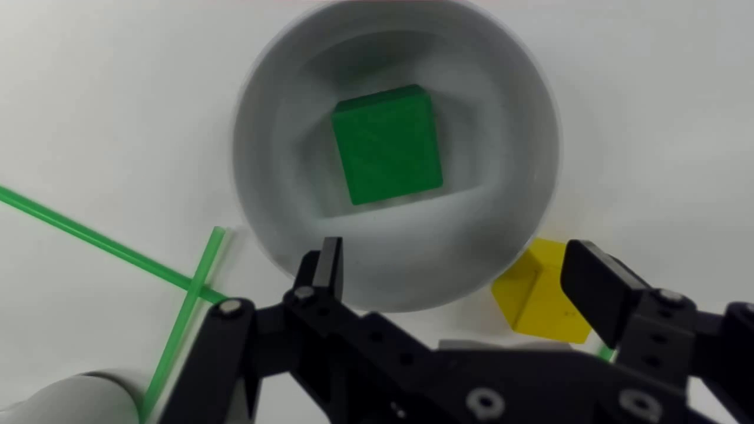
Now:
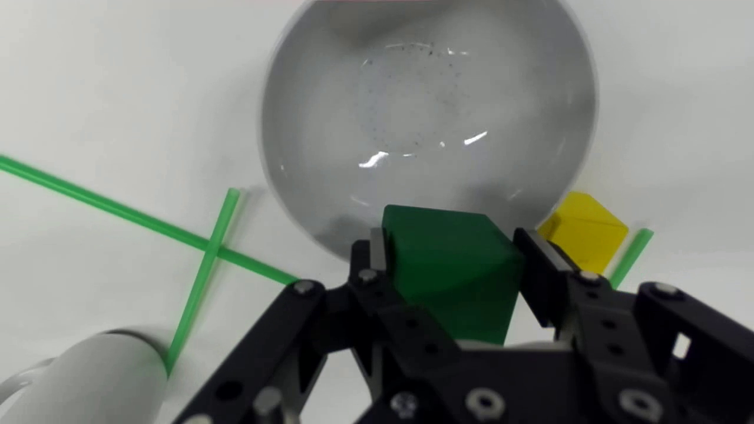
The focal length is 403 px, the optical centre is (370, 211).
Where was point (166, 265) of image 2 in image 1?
[147, 304]
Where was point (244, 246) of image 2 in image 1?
[227, 287]
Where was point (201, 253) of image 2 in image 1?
[184, 293]
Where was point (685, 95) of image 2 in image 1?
[662, 149]
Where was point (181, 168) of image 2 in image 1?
[169, 206]
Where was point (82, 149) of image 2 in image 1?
[78, 185]
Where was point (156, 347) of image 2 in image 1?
[131, 392]
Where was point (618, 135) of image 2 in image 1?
[598, 186]
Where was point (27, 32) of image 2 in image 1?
[41, 77]
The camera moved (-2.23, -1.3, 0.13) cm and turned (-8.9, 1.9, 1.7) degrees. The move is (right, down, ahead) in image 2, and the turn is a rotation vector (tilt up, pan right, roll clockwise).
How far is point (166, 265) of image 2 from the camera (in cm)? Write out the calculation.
Same point in image 1: (147, 304)
Lens distortion: small
Corrected for the turn = (147, 304) rotated by (8.9, -1.9, -1.7) degrees = (137, 248)
Shift in x = 137 − 166 = -29 px
Pixels from centre = 137 − 370 = -233 px
Depth = (focal length × move right − pixels from centre × move ahead) / shift = (403 × (-2.23) − (-233) × 0.13) / (-29) = (-898.69 − (-30.29)) / (-29) = -868.4 / (-29) = 29.9 cm
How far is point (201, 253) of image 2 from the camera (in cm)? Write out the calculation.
Same point in image 1: (184, 293)
Lens distortion: small
Corrected for the turn = (184, 293) rotated by (8.9, -1.9, -1.7) degrees = (173, 236)
Shift in x = 173 − 201 = -28 px
Pixels from centre = 173 − 370 = -197 px
Depth = (focal length × move right − pixels from centre × move ahead) / shift = (403 × (-2.23) − (-197) × 0.13) / (-28) = (-898.69 − (-25.61)) / (-28) = -873.08 / (-28) = 31.2 cm
